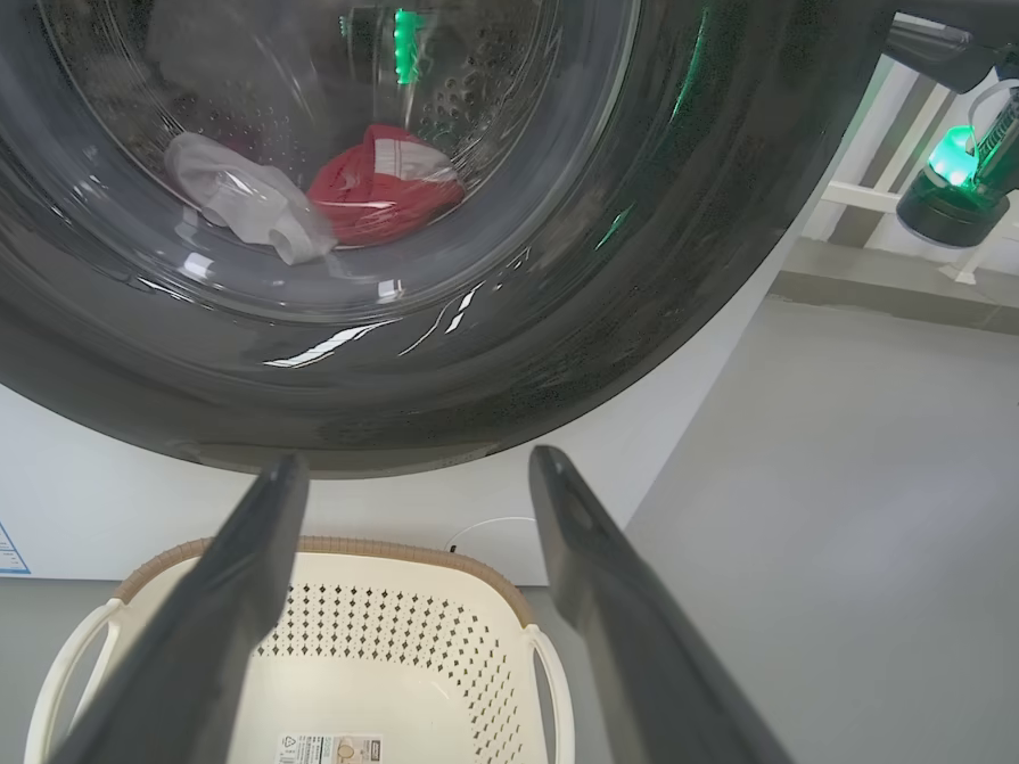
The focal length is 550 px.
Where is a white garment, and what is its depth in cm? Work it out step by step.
Pixel: (247, 199)
Endpoints: (165, 156), (335, 243)
Apparent size = sqrt((335 - 165)^2 + (243 - 156)^2) = 191 px
True size: about 10.7 cm
Distance from the camera = focal length * true size / apparent size = 550 * 10.7 / 191 = 30.8 cm
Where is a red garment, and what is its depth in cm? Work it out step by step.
Pixel: (384, 188)
Endpoints: (330, 221), (435, 150)
Apparent size = sqrt((435 - 330)^2 + (221 - 150)^2) = 127 px
True size: about 8.1 cm
Distance from the camera = focal length * true size / apparent size = 550 * 8.1 / 127 = 35.1 cm
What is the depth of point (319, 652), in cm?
48.3
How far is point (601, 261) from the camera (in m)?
0.301
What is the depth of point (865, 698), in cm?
57.1
